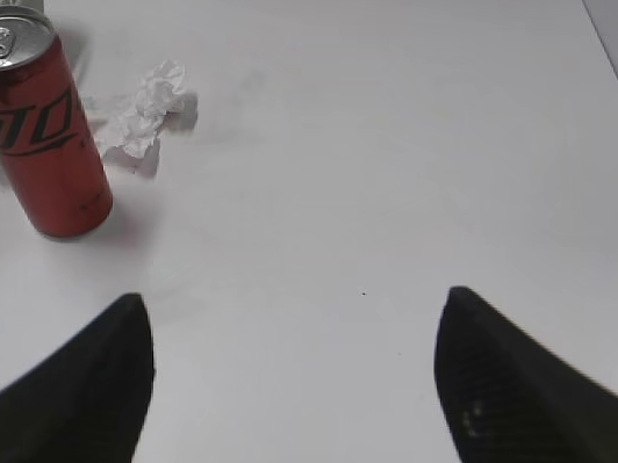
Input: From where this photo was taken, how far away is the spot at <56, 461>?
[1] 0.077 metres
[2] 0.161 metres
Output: 1
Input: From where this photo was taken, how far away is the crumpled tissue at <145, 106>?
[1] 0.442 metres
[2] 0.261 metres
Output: 1
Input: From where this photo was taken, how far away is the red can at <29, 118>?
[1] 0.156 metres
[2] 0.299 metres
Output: 2
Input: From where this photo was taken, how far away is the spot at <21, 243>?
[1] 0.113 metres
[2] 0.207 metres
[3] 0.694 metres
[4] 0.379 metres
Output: 4
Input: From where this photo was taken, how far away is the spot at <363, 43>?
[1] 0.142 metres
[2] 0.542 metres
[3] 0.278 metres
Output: 2
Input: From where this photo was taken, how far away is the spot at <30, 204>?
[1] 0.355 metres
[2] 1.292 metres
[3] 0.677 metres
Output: 1
